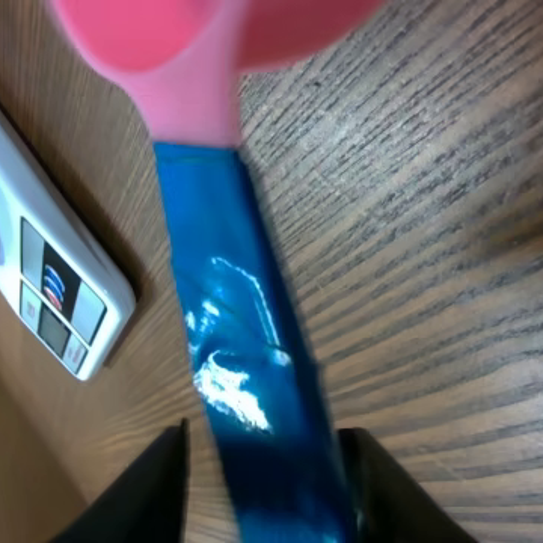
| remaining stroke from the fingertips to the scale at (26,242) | 6 in |
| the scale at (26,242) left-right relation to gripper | left |
